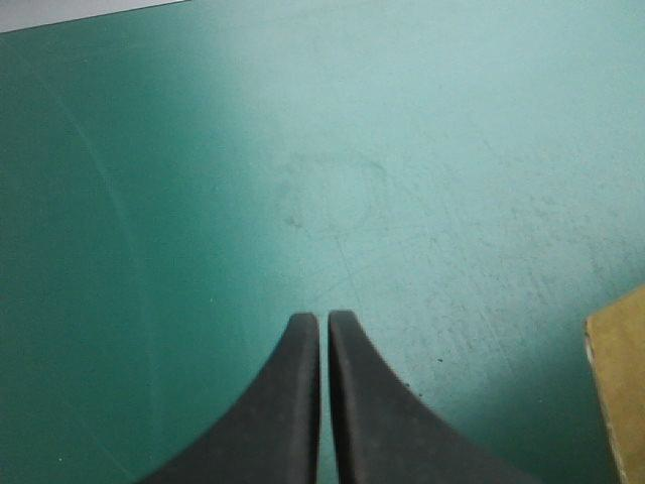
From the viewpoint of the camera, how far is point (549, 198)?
41.3 cm

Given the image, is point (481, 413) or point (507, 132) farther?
point (507, 132)

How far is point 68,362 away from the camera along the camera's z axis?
1.175 feet

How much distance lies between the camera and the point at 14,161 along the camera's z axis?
1.449 feet

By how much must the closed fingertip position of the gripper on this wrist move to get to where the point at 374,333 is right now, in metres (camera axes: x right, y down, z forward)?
(0.039, 0.053, 0.244)

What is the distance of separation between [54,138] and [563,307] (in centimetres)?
44.7

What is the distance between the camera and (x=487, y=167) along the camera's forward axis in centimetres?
42.8

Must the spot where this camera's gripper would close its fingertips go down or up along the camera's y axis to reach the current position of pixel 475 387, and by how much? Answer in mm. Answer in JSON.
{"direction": "down", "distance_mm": 86}

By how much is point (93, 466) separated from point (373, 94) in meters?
0.369

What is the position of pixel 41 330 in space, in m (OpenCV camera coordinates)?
(-0.203, 0.083, 0.370)

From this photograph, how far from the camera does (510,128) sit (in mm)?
447

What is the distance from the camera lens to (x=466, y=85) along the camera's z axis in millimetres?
472

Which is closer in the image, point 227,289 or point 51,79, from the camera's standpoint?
point 227,289

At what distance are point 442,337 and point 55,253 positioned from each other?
0.306 meters

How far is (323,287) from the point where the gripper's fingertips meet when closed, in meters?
0.261

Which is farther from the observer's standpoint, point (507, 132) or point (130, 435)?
point (507, 132)

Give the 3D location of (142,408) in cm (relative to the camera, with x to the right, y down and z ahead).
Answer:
(-12.0, 13.1, 34.2)

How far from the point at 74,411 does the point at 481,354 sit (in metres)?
0.284

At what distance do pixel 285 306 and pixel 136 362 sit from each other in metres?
0.112

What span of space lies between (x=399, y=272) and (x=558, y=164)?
0.564ft

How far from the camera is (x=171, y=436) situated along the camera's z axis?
334 mm

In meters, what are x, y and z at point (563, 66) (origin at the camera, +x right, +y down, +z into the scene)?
(0.234, -0.144, 0.480)

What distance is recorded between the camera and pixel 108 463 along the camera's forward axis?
1.074 feet

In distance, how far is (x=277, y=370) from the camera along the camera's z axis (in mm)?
89

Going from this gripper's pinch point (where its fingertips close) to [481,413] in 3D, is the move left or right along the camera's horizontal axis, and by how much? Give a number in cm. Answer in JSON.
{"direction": "right", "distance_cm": 10.8}
